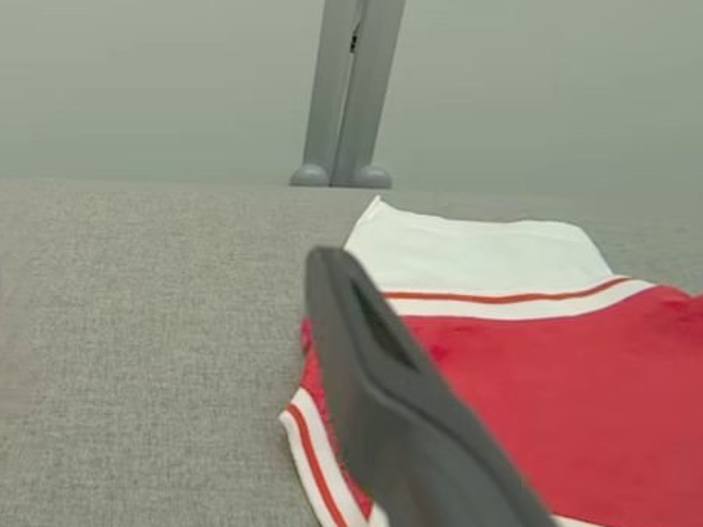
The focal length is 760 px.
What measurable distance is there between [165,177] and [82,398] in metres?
0.53

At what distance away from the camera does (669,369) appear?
1.168 ft

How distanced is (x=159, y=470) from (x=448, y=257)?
203 millimetres

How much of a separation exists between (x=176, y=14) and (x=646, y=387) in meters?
0.52

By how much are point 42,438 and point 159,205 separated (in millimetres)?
191

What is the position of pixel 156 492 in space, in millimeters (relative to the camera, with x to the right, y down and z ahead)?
(-63, 76, 245)

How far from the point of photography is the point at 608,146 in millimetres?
874

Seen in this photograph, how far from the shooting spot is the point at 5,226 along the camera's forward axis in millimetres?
367

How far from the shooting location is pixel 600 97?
842 mm

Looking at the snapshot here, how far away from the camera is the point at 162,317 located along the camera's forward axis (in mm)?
321

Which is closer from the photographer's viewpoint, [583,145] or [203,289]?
[203,289]

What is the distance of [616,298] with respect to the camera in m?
0.39

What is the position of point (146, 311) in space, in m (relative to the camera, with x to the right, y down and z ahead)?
(-0.088, 0.022, 0.323)

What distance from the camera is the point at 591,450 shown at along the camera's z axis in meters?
0.30

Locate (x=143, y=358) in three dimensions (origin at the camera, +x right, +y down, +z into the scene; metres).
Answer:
(-0.082, 0.039, 0.296)

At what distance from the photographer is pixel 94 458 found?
250 millimetres

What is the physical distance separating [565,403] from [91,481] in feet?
0.60

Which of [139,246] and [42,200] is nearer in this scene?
[139,246]

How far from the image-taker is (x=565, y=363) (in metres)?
0.34

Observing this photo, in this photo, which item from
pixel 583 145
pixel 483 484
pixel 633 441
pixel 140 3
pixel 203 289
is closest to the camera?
pixel 483 484

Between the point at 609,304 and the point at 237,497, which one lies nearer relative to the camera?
the point at 237,497

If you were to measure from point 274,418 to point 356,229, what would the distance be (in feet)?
0.52

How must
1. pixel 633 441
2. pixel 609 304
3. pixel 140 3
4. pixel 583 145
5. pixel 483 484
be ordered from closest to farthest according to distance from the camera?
pixel 483 484
pixel 633 441
pixel 609 304
pixel 140 3
pixel 583 145
